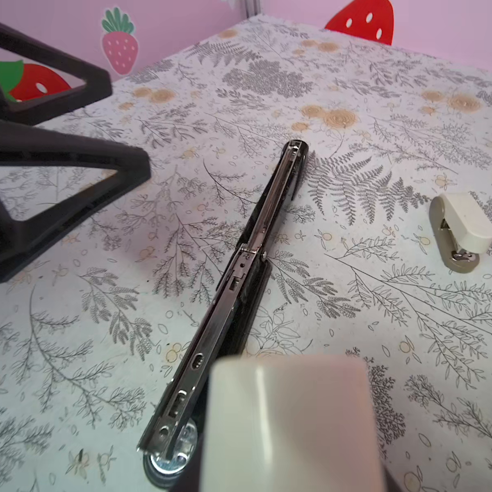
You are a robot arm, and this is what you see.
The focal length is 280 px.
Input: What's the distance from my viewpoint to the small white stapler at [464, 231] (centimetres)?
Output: It's roughly 21.0 centimetres from the lens.
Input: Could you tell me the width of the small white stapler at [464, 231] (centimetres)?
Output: 4.3 centimetres or so.
